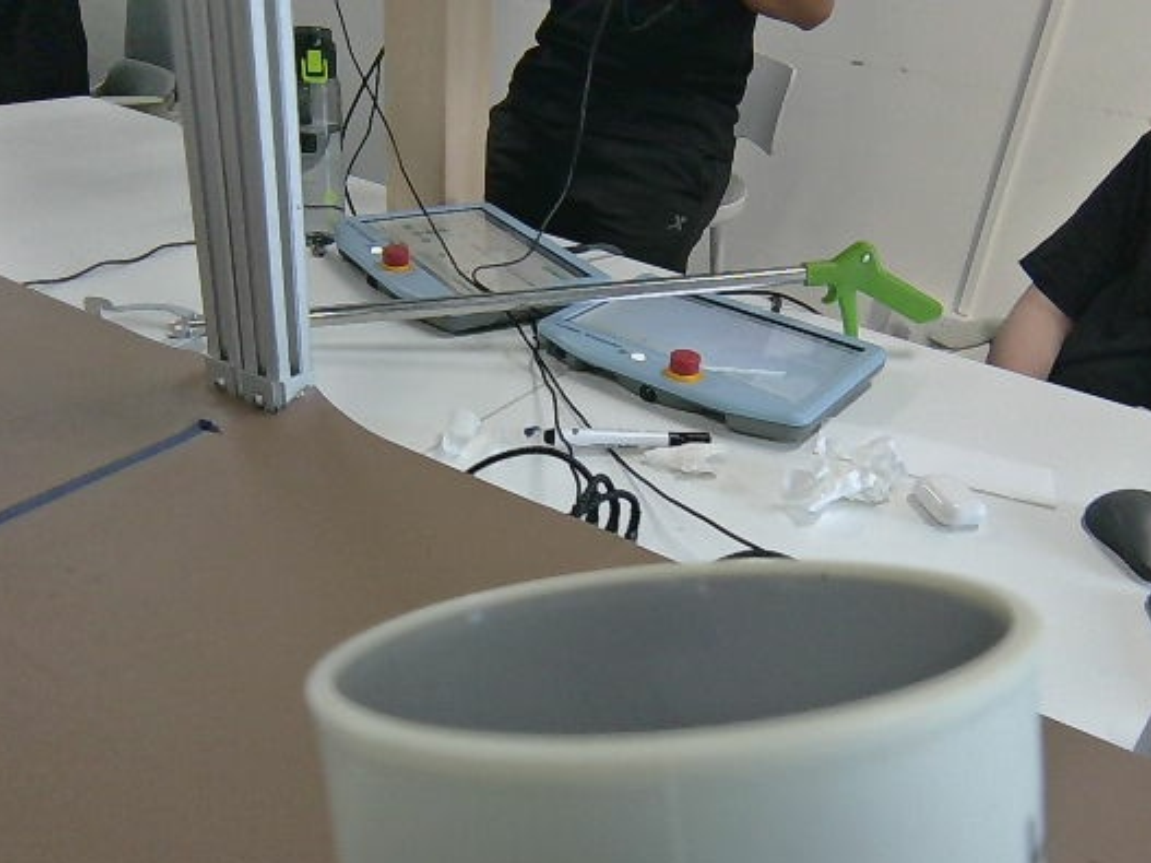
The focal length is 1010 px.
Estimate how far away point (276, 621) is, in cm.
47.8
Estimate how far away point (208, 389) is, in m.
0.65
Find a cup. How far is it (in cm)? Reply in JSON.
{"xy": [662, 807], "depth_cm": 9.7}
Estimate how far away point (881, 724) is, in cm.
10.0
